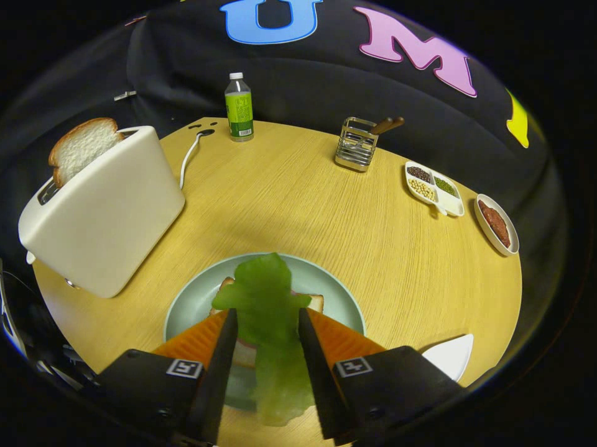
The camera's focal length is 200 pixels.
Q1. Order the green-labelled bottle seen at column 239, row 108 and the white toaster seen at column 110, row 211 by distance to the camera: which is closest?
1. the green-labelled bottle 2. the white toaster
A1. 2

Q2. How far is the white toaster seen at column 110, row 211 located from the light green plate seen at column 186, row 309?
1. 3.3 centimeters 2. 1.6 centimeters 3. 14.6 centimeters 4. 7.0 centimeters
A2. 3

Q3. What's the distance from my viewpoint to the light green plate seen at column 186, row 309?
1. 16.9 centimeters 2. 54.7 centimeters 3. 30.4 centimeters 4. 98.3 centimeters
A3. 1

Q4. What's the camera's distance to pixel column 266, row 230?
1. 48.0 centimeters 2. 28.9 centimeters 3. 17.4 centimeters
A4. 2

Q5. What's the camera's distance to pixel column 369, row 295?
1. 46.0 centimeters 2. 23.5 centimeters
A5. 2

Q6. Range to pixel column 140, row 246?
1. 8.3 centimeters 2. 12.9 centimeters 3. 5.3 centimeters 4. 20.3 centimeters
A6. 4

